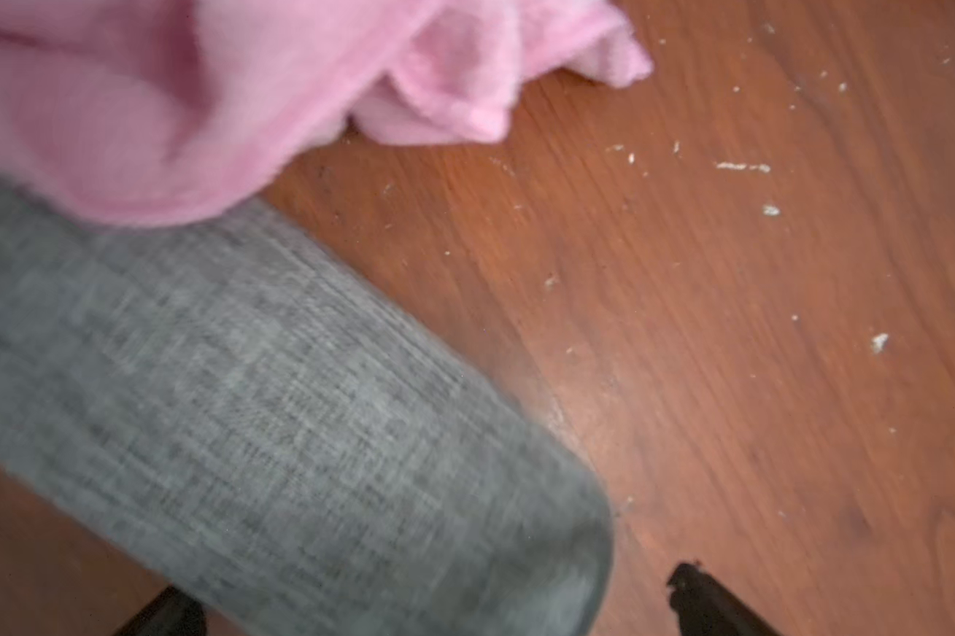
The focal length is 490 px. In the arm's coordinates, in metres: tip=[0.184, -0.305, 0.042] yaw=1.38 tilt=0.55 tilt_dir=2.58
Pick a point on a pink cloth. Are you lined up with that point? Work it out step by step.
Pink cloth: pixel (209, 16)
Spot straight below the gripper: (444, 578)
Offset right in the image ≈ -0.039 m
Offset up in the image ≈ 0.089 m
Image right, in the arm's axes = (cos(yaw), sin(yaw)) = (cos(1.38), sin(1.38)) = (0.190, 0.982)
Image up, in the arm's axes = (-sin(yaw), cos(yaw)) = (-0.982, 0.190)
Move = offset right * image right + offset up * image up = -0.039 * (0.190, 0.982) + 0.089 * (-0.982, 0.190) = (-0.095, -0.021) m
Goal = tip + move = (0.184, -0.305) + (-0.095, -0.021) = (0.089, -0.326) m
Length of the move = sqrt((-0.095)^2 + (-0.021)^2) = 0.097 m
Lined up (within 0.02 m)? 0.097 >= 0.02, so no
